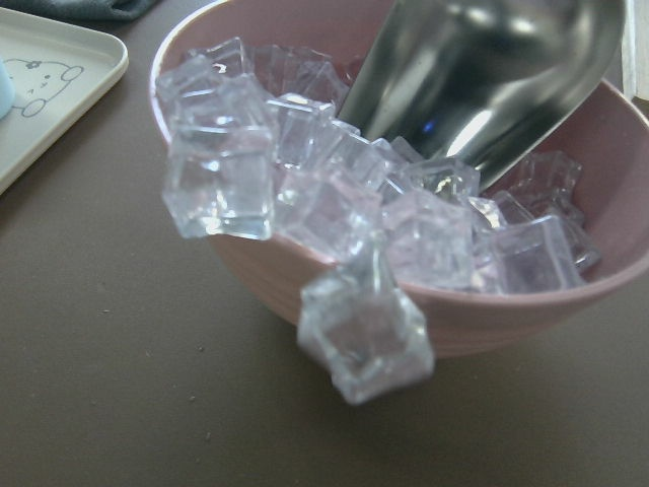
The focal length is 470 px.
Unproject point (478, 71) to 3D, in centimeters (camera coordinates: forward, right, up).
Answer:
(17.8, 5.8, 6.6)

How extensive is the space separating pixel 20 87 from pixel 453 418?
0.360m

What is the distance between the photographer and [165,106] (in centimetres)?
15.5

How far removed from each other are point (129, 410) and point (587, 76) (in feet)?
0.773

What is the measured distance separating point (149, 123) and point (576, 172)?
0.861ft

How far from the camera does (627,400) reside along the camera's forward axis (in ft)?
0.728

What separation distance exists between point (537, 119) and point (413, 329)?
0.117 m

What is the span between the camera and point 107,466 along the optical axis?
201 millimetres

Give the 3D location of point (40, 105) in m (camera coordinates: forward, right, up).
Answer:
(0.328, -0.199, 0.099)

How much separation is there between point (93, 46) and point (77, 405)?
0.277 metres

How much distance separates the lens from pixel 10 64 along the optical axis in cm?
35.3

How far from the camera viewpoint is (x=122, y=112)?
327 mm

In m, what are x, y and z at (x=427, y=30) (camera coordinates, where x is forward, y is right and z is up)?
(0.179, 0.039, 0.082)

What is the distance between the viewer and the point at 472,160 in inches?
7.79

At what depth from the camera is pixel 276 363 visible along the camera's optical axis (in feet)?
0.750

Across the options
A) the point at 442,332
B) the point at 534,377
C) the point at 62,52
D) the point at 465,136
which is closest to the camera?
the point at 442,332

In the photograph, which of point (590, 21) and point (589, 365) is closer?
point (590, 21)

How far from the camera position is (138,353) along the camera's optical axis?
0.754ft

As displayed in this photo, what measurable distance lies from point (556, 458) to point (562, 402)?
26mm

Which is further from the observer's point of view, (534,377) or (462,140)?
(534,377)

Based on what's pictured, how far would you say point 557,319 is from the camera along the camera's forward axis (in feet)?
0.465

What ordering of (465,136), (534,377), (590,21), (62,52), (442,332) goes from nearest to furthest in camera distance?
1. (442,332)
2. (590,21)
3. (465,136)
4. (534,377)
5. (62,52)

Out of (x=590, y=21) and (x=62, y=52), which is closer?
(x=590, y=21)
